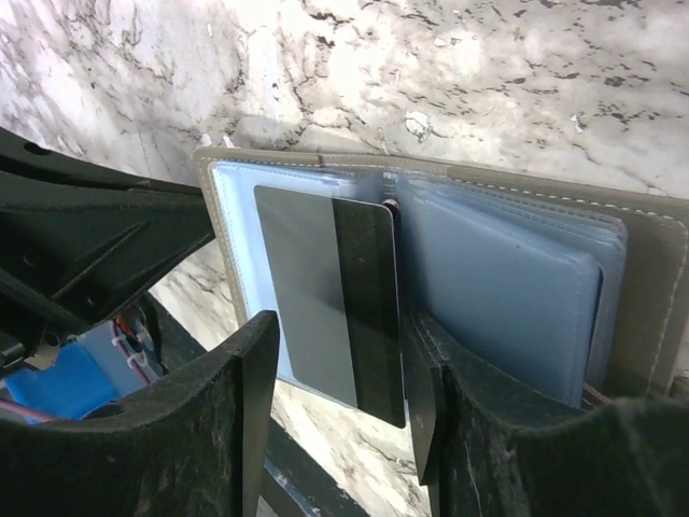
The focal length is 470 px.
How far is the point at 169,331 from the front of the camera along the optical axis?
38.4cm

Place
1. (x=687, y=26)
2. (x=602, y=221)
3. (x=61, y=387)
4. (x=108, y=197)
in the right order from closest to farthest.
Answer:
(x=687, y=26) → (x=602, y=221) → (x=108, y=197) → (x=61, y=387)

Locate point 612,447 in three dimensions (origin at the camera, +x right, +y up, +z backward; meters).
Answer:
(0.021, -0.014, -0.035)

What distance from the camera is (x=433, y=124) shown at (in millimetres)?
120

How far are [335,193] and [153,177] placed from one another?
17.7 cm

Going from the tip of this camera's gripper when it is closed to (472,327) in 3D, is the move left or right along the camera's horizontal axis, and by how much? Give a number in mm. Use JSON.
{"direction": "right", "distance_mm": 35}

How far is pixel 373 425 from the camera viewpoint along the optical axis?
20.9 cm

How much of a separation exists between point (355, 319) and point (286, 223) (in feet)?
0.126

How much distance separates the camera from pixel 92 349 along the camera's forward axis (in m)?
0.732

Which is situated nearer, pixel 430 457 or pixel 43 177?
pixel 430 457

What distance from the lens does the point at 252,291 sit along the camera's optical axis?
7.20 inches

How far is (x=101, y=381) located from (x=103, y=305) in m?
0.632

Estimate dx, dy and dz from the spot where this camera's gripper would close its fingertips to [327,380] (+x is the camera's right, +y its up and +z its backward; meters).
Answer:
(-0.005, -0.027, -0.029)

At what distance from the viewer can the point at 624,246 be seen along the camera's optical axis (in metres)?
0.093

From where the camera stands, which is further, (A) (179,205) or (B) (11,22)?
(B) (11,22)

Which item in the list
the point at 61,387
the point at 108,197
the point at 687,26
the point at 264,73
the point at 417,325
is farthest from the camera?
the point at 61,387

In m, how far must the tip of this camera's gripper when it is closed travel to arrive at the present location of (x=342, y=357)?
0.023

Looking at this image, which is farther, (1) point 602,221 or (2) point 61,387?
(2) point 61,387

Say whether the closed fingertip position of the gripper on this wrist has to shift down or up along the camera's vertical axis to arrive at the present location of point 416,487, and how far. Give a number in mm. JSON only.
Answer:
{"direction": "down", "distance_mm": 81}

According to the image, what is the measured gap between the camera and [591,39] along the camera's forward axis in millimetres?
87

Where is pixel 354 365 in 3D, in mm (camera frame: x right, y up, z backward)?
(4, -38, -164)

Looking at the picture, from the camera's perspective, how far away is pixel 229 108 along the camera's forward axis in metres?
0.186

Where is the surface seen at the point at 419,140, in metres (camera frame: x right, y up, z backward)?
(0.020, 0.032, -0.126)

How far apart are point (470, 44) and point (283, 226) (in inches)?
3.13

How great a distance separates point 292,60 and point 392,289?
7.9cm

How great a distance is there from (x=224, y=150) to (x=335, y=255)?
3.30 inches

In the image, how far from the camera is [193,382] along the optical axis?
0.087 meters
